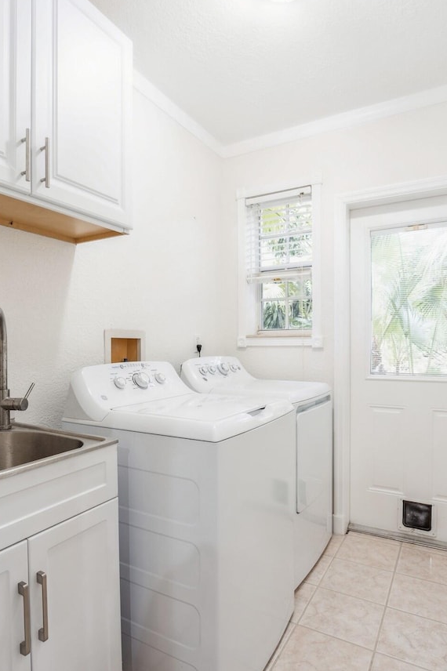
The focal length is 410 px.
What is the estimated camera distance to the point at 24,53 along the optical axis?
115 cm

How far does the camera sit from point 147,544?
1.32 meters

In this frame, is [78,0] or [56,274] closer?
[78,0]

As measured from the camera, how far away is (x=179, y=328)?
2468 millimetres

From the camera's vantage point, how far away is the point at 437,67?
2114 millimetres

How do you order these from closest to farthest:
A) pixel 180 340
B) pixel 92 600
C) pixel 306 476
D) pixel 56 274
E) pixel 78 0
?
pixel 92 600
pixel 78 0
pixel 56 274
pixel 306 476
pixel 180 340

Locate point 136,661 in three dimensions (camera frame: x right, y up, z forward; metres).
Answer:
(-0.29, -1.10, 1.36)

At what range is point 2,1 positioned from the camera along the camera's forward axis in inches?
43.1

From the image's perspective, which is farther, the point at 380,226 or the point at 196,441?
the point at 380,226

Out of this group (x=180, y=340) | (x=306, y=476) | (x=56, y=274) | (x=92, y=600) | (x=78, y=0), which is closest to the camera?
(x=92, y=600)

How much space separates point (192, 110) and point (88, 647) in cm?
259

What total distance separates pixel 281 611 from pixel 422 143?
247cm

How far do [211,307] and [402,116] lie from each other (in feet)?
5.26

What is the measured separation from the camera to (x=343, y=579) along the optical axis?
2041 millimetres

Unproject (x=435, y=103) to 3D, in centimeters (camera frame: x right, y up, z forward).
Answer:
(117, 129, 232)

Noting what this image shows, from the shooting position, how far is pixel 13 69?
3.67 feet

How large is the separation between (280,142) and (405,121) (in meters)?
0.76

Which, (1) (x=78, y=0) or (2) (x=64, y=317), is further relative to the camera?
(2) (x=64, y=317)

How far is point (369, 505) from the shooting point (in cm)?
256

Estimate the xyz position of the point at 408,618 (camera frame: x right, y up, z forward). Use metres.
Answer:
(0.79, -1.21, 1.75)

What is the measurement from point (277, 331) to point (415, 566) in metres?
1.55

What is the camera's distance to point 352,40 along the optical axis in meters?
1.91

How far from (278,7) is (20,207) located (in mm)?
1347
